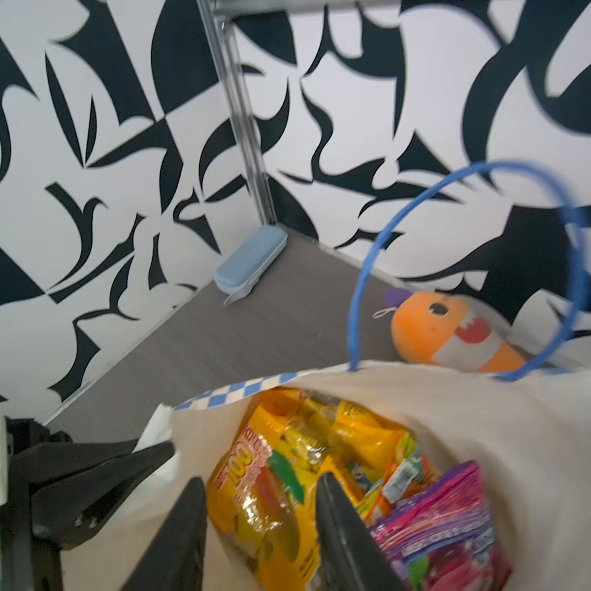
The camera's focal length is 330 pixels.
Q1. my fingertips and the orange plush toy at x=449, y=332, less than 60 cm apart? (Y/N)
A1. Y

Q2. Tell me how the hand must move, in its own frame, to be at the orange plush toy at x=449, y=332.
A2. 22.1 cm to the right, then 12.6 cm down, then 28.1 cm forward

